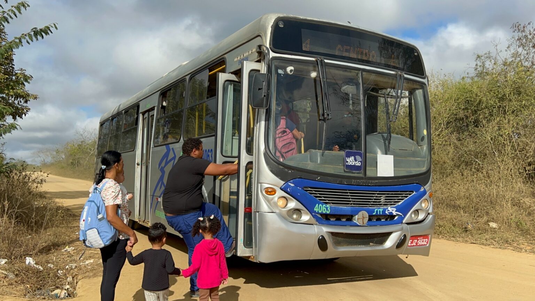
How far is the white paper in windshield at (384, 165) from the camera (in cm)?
555.1
